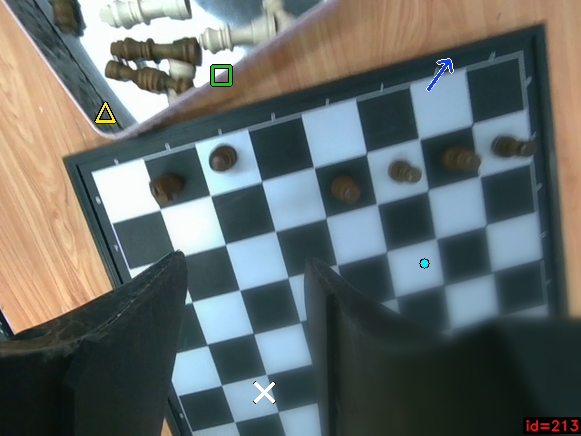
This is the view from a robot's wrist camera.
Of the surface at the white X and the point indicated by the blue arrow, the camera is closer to the point indicated by the blue arrow.
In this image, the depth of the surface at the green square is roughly 215 mm.
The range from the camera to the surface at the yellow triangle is 248 mm.
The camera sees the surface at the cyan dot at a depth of 283 mm.
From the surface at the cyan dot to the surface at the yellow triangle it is 242 mm.
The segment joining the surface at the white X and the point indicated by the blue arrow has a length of 267 mm.
